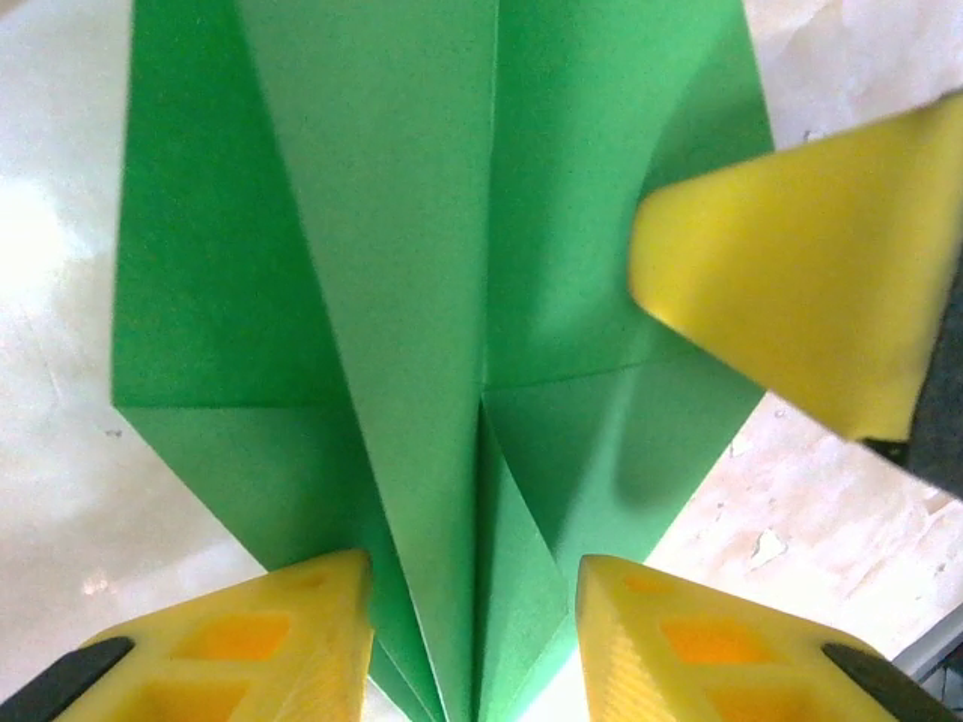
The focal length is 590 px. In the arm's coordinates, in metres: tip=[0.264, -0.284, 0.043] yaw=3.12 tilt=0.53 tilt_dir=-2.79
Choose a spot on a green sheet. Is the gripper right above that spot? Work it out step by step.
Green sheet: pixel (429, 209)
Spot straight below the gripper: (470, 575)
Gap right in the image ≈ -0.004 m
Gap up in the image ≈ 0.057 m
Image right, in the arm's axes = (cos(yaw), sin(yaw)) = (cos(3.12), sin(3.12)) = (-1.000, 0.022)
Image up, in the arm's axes = (-sin(yaw), cos(yaw)) = (-0.022, -1.000)
Move = gap right × image right + gap up × image up = -0.004 × (-1.000, 0.022) + 0.057 × (-0.022, -1.000) = (0.003, -0.057) m
Goal = tip + move = (0.264, -0.284) + (0.003, -0.057) = (0.267, -0.341) m
Length of the move = √(0.003² + (-0.057)²) = 0.057 m
Lined up (within 0.02 m)? 0.057 ≥ 0.02, so no
